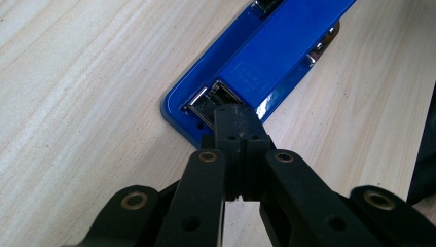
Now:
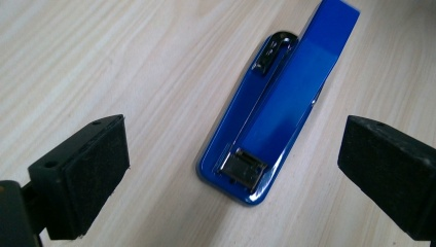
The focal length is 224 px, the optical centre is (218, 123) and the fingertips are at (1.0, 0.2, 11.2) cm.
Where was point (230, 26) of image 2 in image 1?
out of view
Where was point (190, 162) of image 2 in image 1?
[157, 97]
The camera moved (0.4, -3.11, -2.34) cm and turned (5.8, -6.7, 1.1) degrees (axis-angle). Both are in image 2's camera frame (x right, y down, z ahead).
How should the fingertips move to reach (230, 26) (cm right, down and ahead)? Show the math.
Match in image 1: out of view, so can't triangulate
Estimated depth ≈ 18.7 cm
Right of the camera = (x - centre x) · depth / focal length = (230 - 218) · 18.7 / 224 = 1.0 cm
Down from the camera = (y - centre y) · depth / focal length = (26 - 123) · 18.7 / 224 = -8.1 cm
From the fingertips = (right, down, depth) - fingertips = (1.0, -8.1, 18.7) - (1.0, 0.2, 11.2) = (0.0, -8.3, 7.5) cm
Between the fingers? no
